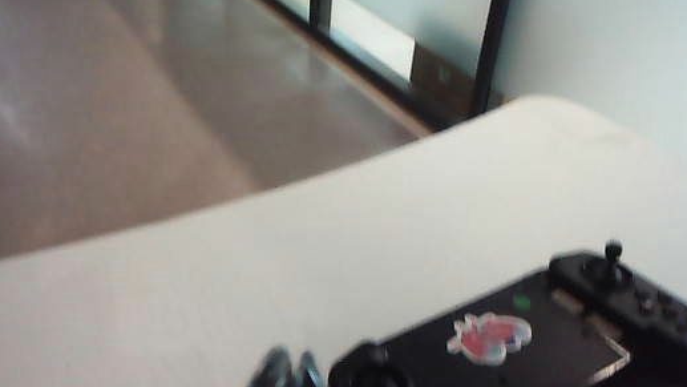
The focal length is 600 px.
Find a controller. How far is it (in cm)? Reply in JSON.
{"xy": [671, 338], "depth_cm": 32.1}
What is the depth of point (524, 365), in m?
0.310
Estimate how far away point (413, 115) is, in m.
1.864
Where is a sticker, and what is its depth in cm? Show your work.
Location: (485, 338)
Edges: (457, 333), (526, 345)
Span in pixels = sqrt((526 - 457)^2 + (345 - 333)^2) = 70 px
Real span ≈ 3.7 cm
Depth = focal length * real span / span in pixels = 600 * 3.7 / 70 = 31.7 cm
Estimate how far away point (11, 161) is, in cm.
146.8
